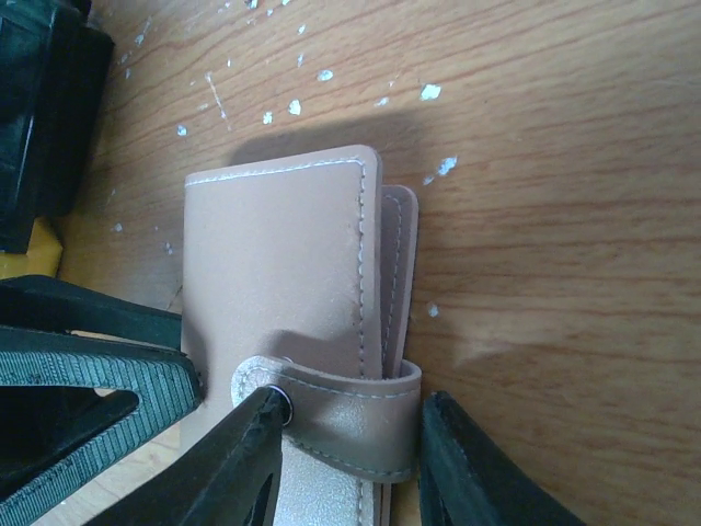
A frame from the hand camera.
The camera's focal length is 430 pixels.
Operator: camera to the spot at (677, 174) longer than camera to the spot at (371, 44)? (Y/N)
Robot: N.
Operator: Could you estimate how far the spot at (666, 103) is from the camera, in inches?
Robot: 3
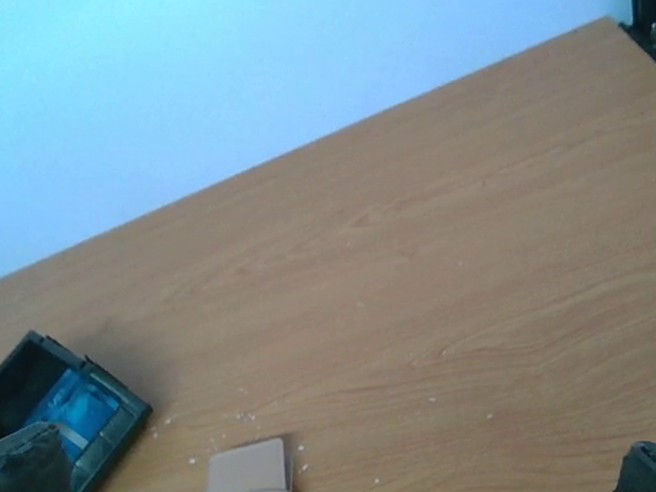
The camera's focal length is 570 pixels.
Operator: camera to the spot at (277, 481) longer than camera to the spot at (19, 101)? (Y/N)
Robot: N.
Operator: Could you estimate how far the spot at (623, 102) is from the camera, in inches?
Robot: 22
